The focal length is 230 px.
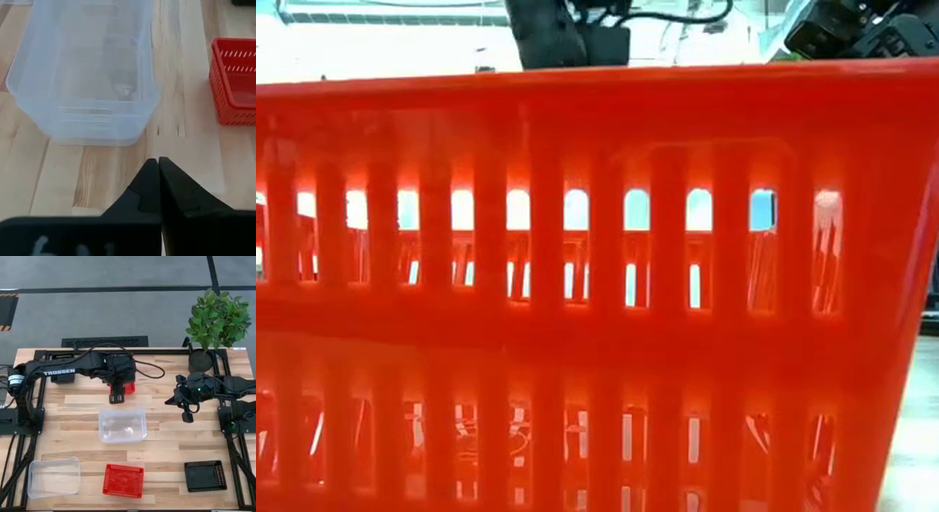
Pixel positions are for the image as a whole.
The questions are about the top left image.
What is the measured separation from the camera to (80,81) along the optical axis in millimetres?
341

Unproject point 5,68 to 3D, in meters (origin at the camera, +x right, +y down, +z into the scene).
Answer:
(-0.185, -0.090, 0.348)

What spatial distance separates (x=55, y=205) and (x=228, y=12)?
1.506ft

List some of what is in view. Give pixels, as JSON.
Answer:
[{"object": "clear basket", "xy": [87, 71]}]

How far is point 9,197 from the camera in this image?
25.6 cm

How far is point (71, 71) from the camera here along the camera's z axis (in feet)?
1.147

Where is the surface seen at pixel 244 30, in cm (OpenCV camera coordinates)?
(21.7, -18.1, 42.3)

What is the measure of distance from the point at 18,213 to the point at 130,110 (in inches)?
6.49

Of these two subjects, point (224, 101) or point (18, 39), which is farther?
point (18, 39)

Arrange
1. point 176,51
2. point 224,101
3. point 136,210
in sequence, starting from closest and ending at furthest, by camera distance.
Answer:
point 136,210
point 224,101
point 176,51

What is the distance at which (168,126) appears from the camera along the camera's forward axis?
0.313 metres

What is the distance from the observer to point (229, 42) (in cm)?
31.4

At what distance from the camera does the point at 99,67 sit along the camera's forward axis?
35.7 centimetres

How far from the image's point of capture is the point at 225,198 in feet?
0.882

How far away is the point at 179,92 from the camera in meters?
0.343

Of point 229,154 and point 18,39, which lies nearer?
point 229,154

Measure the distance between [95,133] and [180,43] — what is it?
0.241m

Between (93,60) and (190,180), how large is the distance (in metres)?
0.318
